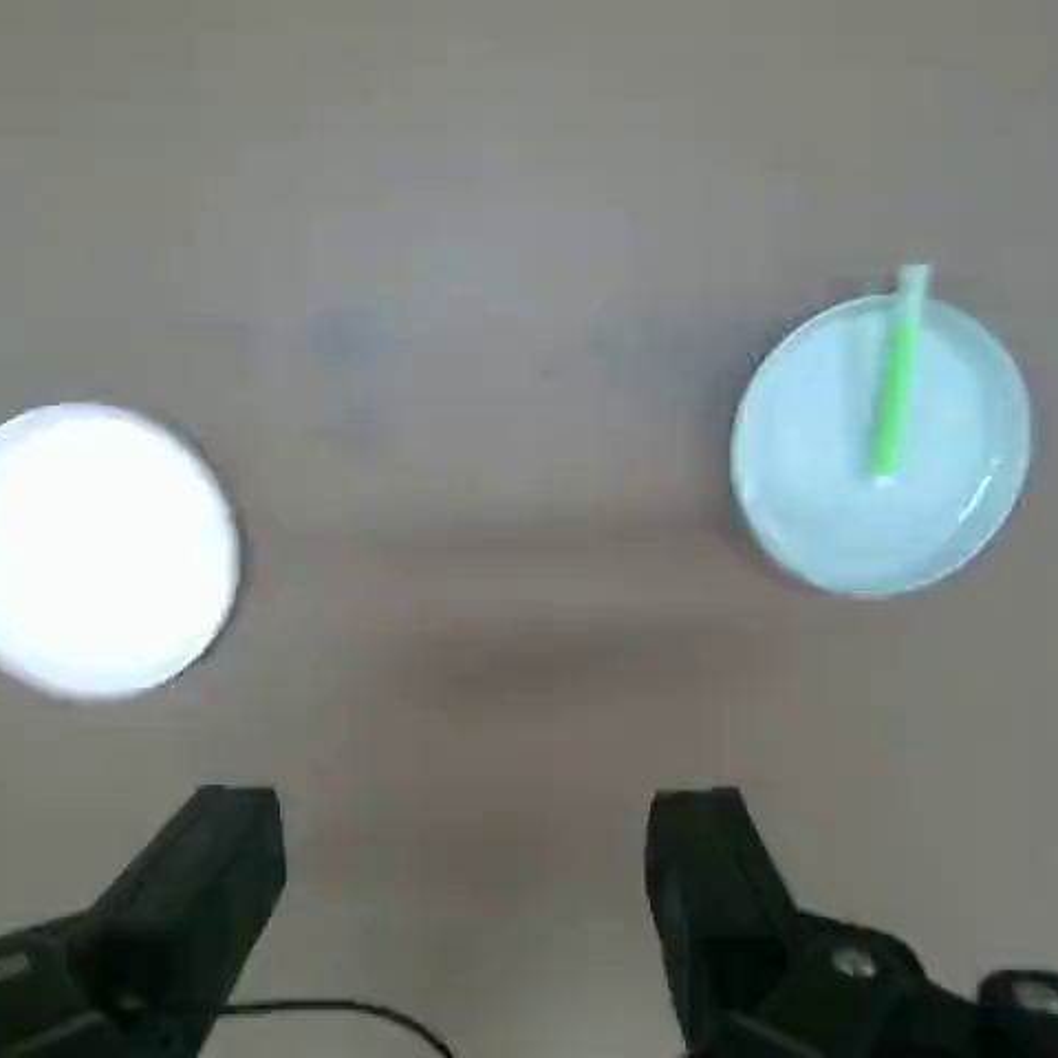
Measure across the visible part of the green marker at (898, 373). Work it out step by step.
Real span ≈ 13.1 cm
Edges: (883, 480), (914, 266)
Apparent span = √((914 − 883)² + (480 − 266)²) = 216 px
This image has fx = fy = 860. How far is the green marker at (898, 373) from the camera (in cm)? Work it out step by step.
Distance from the camera = focal length × real span ÷ apparent span = 860 × 13.1 ÷ 216 = 52.2 cm
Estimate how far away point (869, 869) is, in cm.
59.5
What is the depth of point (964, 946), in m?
0.607
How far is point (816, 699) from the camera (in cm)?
57.5
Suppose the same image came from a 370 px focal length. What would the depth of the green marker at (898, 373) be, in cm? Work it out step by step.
Distance from the camera = focal length × real span ÷ apparent span = 370 × 13.1 ÷ 216 = 22.4 cm
